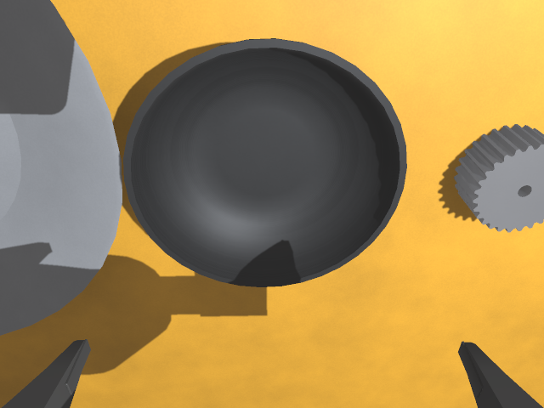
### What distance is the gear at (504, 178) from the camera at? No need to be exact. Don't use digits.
Twenty centimetres

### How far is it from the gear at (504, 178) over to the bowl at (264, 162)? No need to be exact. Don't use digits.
Eleven centimetres

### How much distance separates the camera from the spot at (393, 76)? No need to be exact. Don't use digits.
Twenty centimetres

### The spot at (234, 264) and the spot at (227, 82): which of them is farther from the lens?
The spot at (234, 264)

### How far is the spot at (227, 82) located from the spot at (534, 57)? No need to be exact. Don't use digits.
Fourteen centimetres

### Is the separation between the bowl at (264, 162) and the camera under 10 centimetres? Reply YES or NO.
NO

